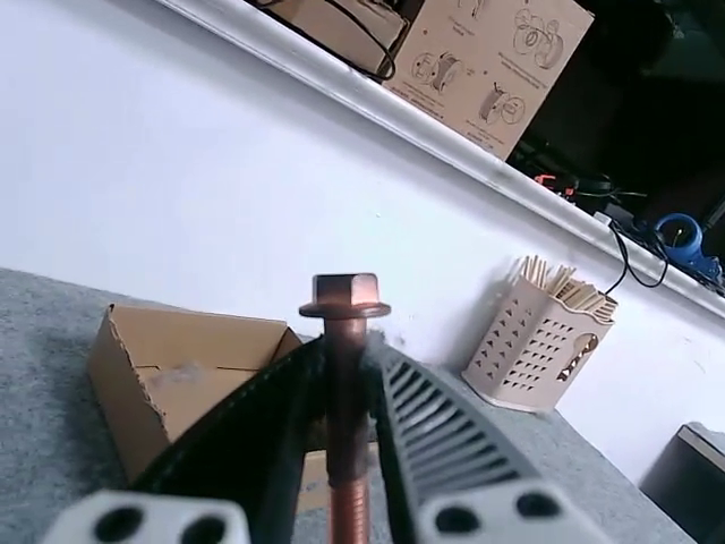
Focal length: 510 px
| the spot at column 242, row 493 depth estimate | 0.081 metres |
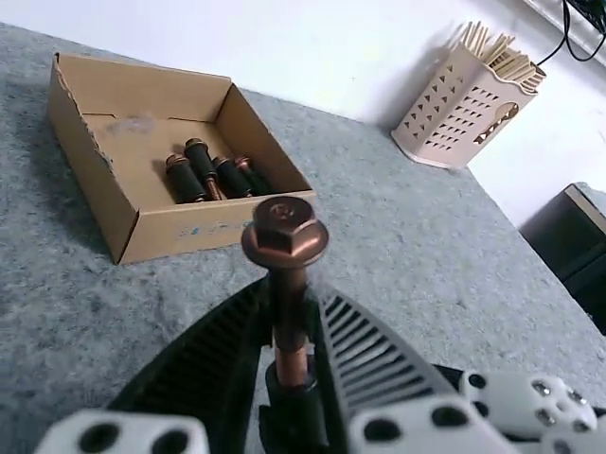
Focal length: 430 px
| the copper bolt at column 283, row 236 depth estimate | 0.107 metres |
